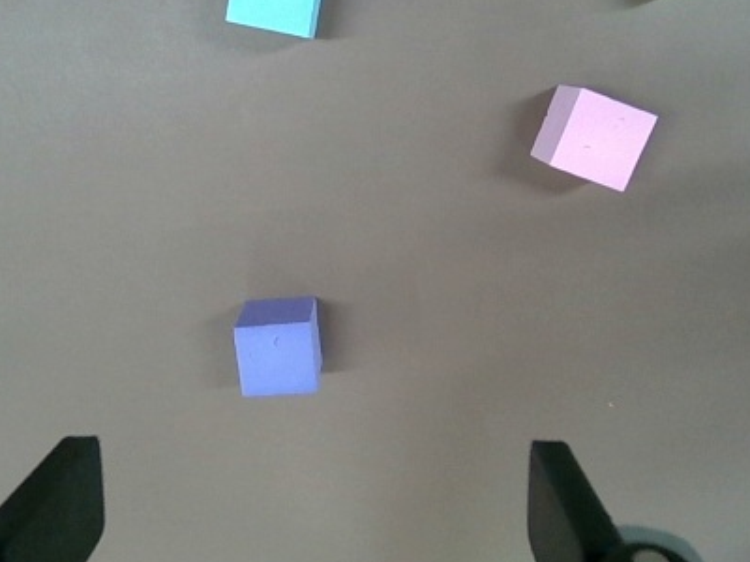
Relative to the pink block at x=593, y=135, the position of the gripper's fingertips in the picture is lower.
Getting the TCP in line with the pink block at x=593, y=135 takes 18 centimetres to the right and 8 centimetres up.
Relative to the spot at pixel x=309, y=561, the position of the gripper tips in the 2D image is higher.
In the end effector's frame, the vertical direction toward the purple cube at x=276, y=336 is down.
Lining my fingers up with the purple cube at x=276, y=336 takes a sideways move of 6 centimetres to the left.
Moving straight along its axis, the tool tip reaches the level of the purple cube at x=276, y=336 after 40 centimetres.
